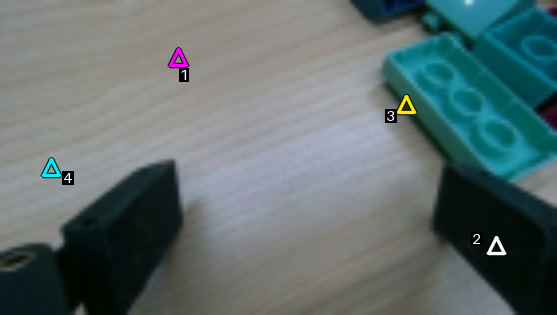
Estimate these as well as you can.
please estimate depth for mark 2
7 centimetres.
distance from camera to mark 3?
12 centimetres.
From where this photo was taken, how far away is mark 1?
13 centimetres.
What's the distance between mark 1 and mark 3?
11 centimetres.
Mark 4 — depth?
11 centimetres.
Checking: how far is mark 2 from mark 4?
14 centimetres.
